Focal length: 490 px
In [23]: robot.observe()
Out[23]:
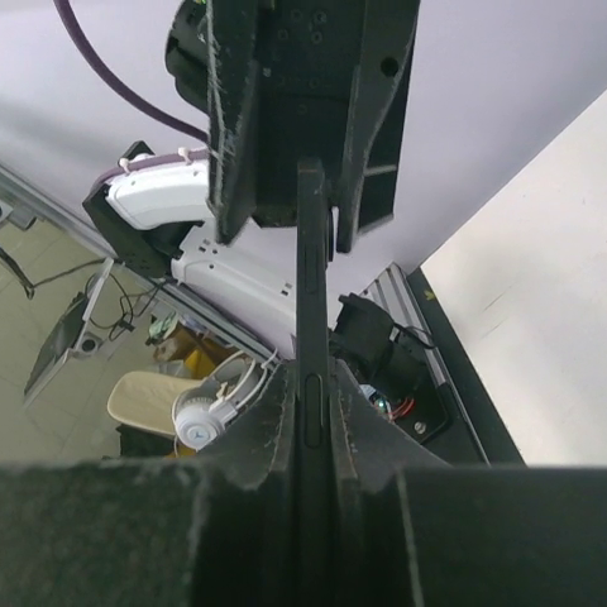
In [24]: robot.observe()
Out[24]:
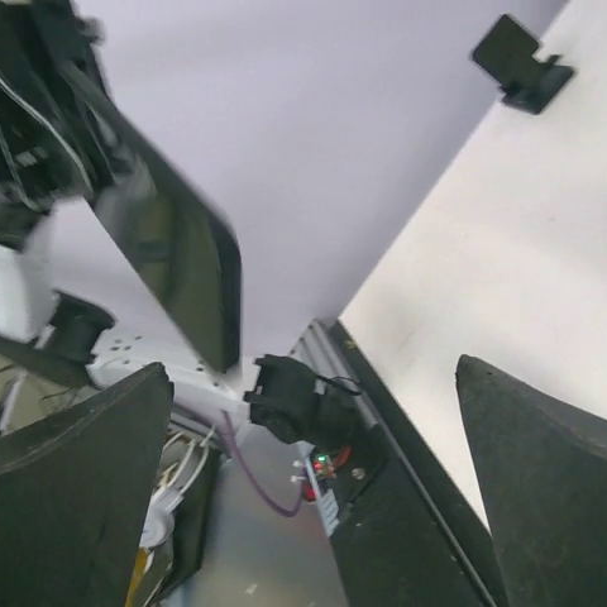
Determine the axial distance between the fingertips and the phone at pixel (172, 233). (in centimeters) Something like 4.9 cm.
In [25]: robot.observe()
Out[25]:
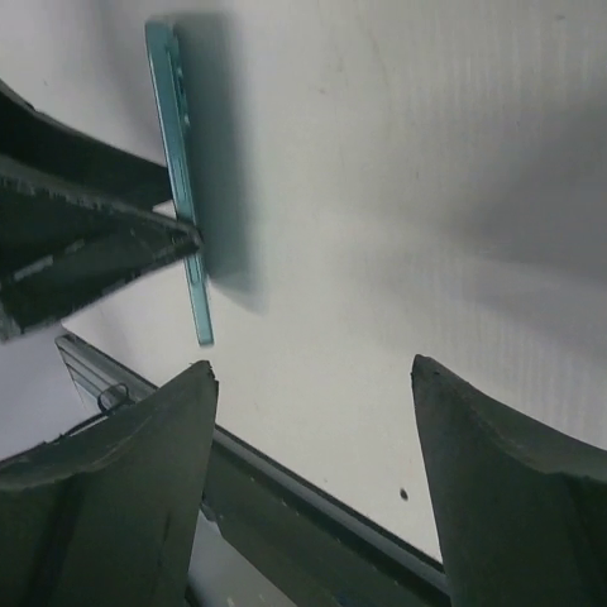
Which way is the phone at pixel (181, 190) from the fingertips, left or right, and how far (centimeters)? Something like 5.8 cm left.
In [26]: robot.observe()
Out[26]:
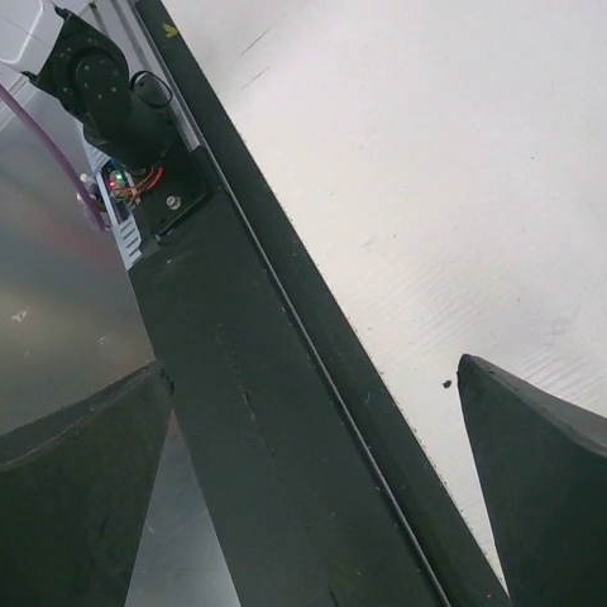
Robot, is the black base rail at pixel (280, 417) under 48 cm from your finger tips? yep
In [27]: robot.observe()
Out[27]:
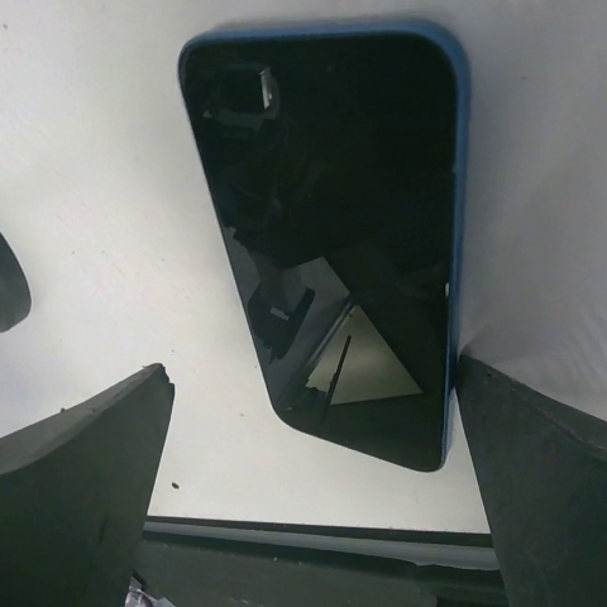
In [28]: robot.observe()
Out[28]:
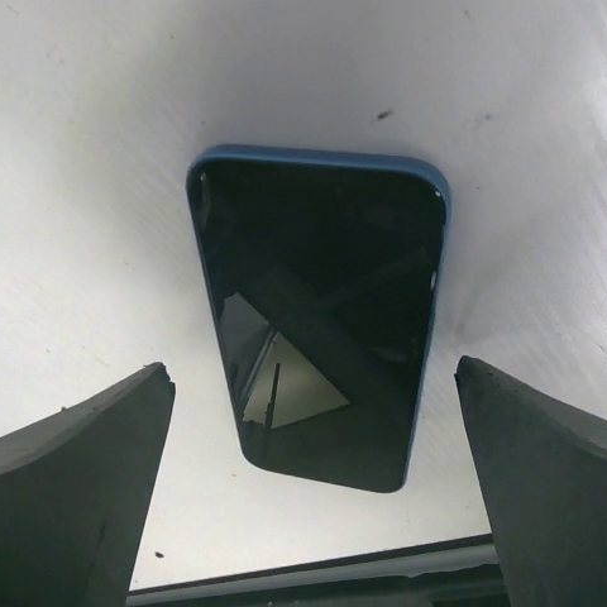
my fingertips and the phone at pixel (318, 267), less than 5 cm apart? yep
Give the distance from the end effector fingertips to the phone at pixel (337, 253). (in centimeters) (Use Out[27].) About 3.7 cm.
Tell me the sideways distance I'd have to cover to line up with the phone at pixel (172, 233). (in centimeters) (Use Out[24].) Approximately 5.0 cm left.
